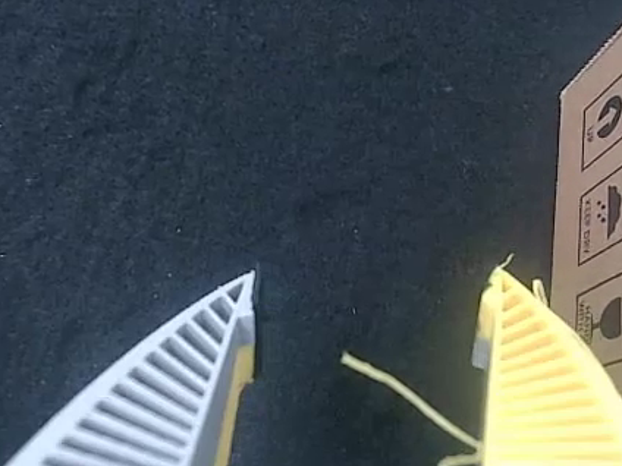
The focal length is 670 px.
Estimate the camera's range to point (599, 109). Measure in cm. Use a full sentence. Point (599, 109) sits 19.6 centimetres from the camera.
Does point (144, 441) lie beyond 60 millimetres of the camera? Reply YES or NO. YES.
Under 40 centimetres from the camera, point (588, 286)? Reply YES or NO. YES.
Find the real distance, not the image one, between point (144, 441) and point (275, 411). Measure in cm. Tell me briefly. Straight-line distance, point (144, 441) to point (275, 411): 8.4 centimetres.
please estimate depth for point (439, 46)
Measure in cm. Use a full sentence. The distance between the lens and point (439, 46) is 22.8 centimetres.
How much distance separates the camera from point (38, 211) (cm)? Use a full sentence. From the viewpoint of this photo, point (38, 211) is 18.4 centimetres away.
